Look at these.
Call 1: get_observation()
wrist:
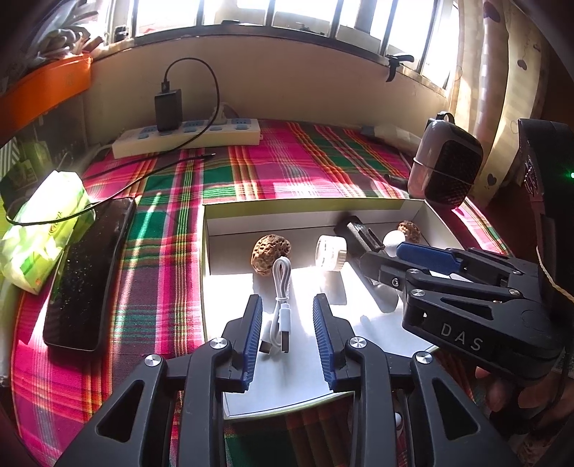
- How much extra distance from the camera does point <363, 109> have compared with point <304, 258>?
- ~26.5 cm
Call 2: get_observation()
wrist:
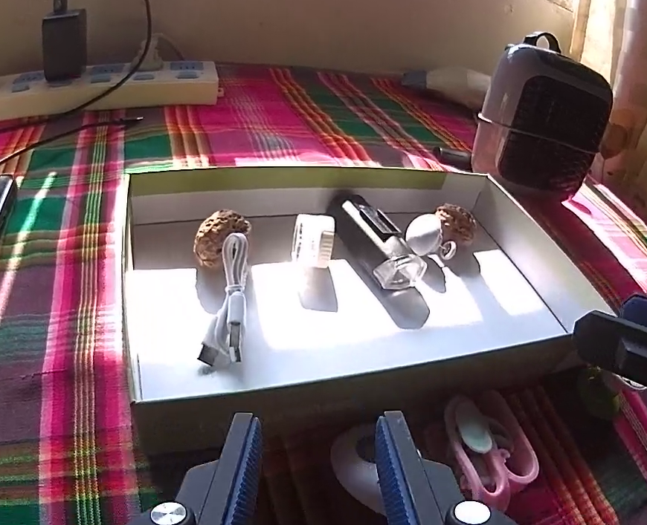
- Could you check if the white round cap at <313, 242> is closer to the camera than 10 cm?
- no
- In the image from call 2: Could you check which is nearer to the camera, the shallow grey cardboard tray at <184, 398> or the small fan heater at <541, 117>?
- the shallow grey cardboard tray
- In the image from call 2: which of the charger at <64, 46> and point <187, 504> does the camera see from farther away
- the charger at <64, 46>
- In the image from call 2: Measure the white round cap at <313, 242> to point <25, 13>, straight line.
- ~46.0 cm
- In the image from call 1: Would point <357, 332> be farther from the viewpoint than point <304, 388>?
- yes
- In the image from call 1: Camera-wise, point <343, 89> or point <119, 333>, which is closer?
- point <119, 333>
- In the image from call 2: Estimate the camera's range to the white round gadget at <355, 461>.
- ~14.5 cm
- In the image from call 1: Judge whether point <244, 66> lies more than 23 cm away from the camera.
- yes
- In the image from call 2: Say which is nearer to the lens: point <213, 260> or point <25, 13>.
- point <213, 260>
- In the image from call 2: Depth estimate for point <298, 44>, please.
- ~54.0 cm
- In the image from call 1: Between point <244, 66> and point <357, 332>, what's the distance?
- ~47.2 cm
